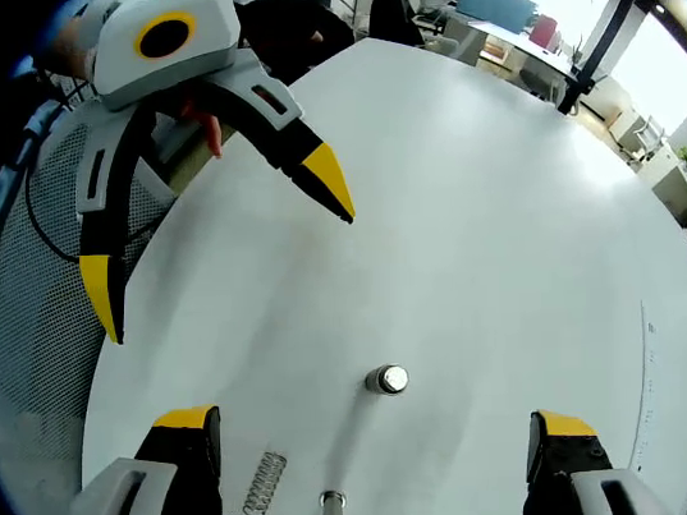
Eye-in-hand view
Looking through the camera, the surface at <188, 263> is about 198 millimeters away.
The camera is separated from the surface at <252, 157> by 255 millimeters.
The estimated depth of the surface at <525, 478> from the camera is 122 millimeters.
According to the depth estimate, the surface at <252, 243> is 208 millimeters from the camera.
